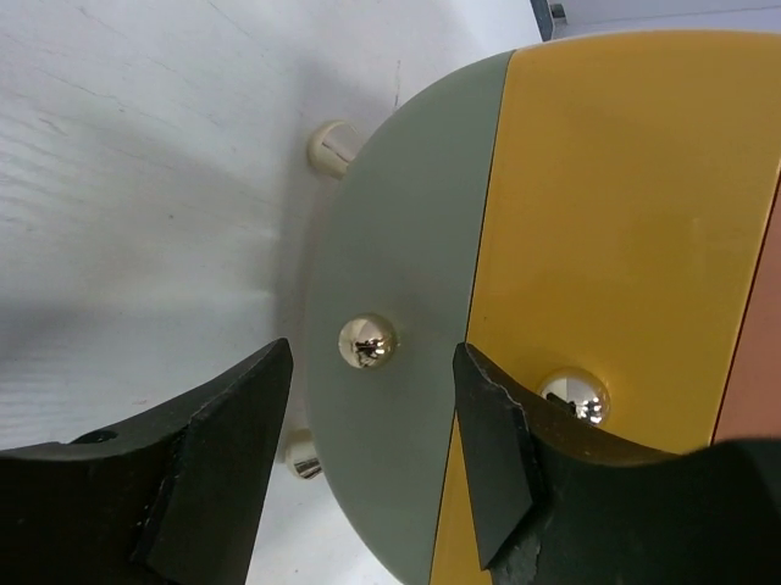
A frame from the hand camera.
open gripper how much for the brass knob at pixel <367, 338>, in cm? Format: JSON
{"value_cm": 2.2}
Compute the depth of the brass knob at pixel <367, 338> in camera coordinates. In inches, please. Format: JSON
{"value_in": 7.2}
